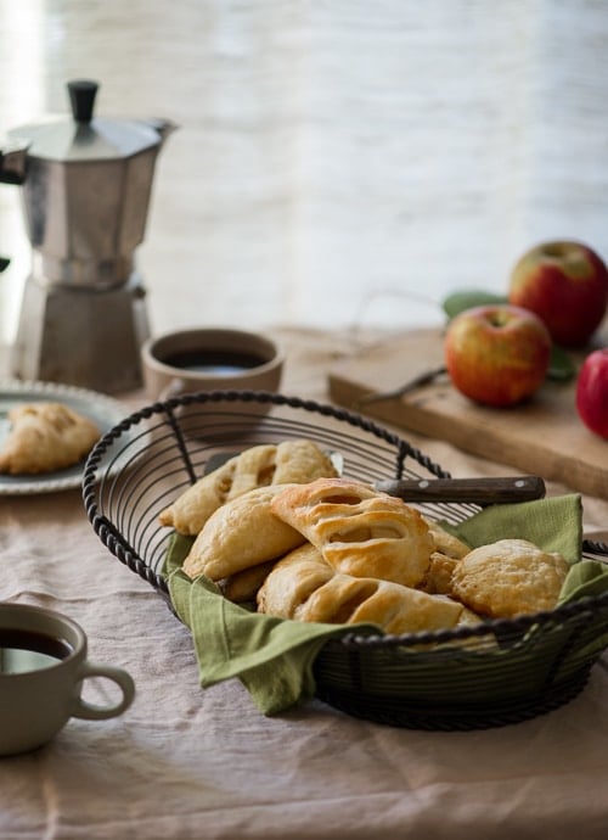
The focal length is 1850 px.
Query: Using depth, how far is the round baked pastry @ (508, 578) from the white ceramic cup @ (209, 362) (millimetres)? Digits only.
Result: 459
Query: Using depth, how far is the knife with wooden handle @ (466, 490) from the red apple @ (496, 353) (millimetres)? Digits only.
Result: 323
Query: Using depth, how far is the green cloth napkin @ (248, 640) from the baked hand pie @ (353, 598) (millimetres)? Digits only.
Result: 59
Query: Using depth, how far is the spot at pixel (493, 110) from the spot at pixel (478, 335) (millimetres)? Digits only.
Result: 504
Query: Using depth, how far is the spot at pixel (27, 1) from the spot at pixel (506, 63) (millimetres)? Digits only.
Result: 483
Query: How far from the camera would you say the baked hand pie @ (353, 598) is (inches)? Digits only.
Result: 37.9
